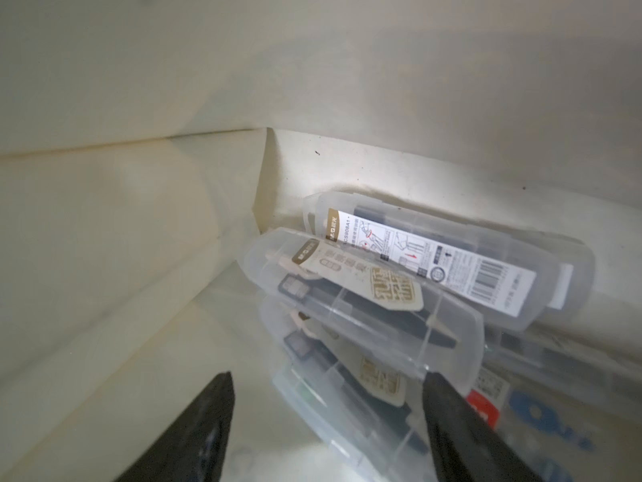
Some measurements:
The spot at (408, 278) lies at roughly 145 mm from the camera.
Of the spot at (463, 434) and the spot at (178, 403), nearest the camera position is the spot at (463, 434).
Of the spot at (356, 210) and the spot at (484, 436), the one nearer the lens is the spot at (484, 436).
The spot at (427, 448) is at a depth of 116 mm.
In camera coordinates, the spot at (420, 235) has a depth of 148 mm.
